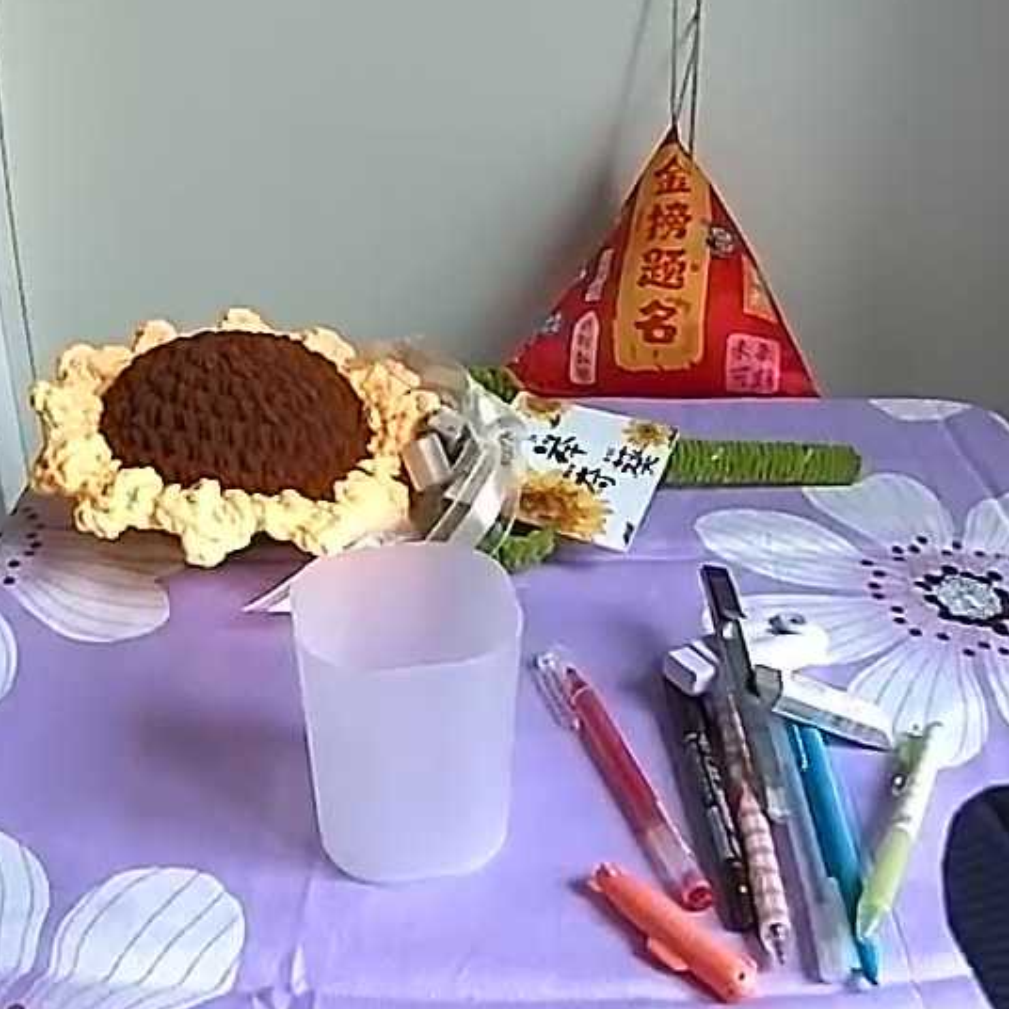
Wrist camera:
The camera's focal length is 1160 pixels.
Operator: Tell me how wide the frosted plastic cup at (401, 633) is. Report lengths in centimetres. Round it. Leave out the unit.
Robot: 6
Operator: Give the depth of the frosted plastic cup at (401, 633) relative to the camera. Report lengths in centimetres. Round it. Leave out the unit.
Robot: 39
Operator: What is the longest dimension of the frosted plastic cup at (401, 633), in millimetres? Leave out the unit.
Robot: 112
